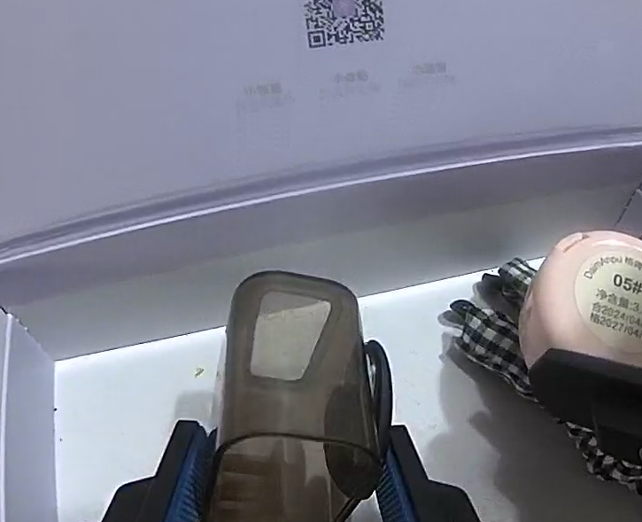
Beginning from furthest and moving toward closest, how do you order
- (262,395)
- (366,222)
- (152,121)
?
(366,222)
(152,121)
(262,395)

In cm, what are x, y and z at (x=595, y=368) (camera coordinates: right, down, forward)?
(5.9, 2.2, 10.4)

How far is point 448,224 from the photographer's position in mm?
162

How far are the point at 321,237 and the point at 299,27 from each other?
0.060m

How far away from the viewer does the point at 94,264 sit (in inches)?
5.42

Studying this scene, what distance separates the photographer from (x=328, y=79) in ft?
0.409

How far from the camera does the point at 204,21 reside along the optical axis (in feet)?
0.366

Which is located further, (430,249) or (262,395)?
(430,249)

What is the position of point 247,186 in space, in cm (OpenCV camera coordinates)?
(-1.8, -1.9, 13.5)

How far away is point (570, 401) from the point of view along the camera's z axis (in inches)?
4.42

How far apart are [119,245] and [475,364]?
0.113 metres

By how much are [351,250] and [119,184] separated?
0.069m

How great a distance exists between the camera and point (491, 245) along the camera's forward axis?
176 mm

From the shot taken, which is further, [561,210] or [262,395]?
[561,210]

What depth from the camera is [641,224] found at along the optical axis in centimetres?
17.2

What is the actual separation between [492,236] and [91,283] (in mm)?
125

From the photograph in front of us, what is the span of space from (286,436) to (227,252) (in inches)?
2.74

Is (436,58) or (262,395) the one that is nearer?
(262,395)

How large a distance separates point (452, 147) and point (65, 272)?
110mm

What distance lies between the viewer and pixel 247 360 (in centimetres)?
10.0

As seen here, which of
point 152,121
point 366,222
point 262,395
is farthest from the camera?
point 366,222

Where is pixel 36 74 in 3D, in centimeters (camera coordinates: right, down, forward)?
(-6.4, -4.4, 10.8)

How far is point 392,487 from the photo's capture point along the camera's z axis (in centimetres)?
9.7
